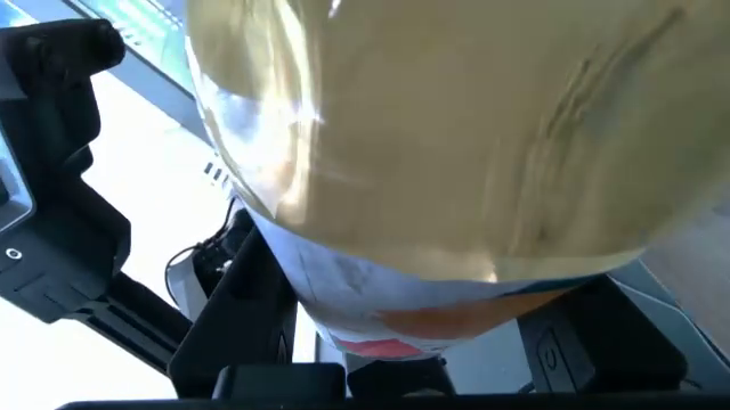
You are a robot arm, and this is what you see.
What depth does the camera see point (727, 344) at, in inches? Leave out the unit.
35.7
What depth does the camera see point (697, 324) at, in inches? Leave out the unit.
35.3
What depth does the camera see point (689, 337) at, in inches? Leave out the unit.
35.7
